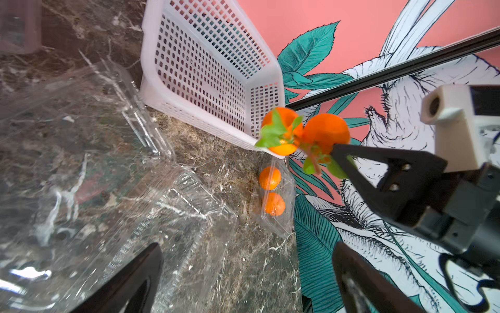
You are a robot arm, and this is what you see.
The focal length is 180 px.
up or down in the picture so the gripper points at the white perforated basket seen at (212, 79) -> Go up to aim at the white perforated basket.
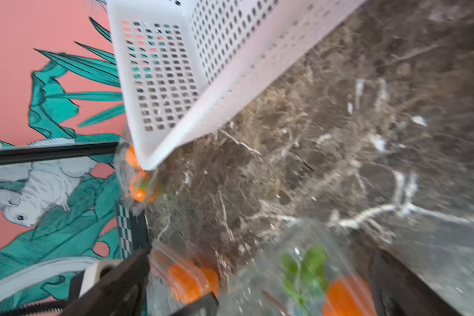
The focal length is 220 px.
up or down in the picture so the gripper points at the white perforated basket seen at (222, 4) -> Go up to aim at the white perforated basket.
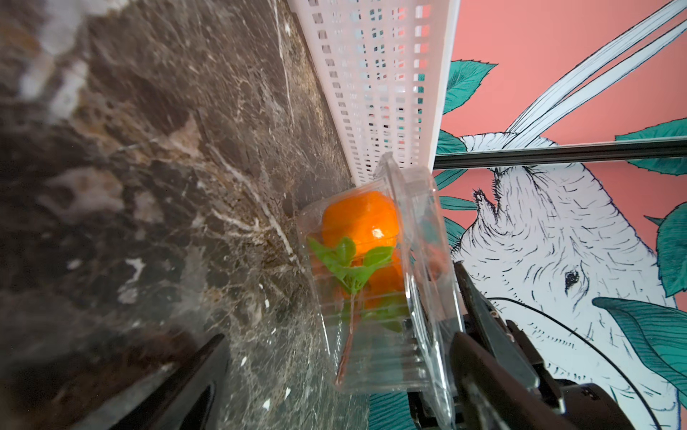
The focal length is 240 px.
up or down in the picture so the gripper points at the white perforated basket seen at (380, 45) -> Go up to aim at the white perforated basket.
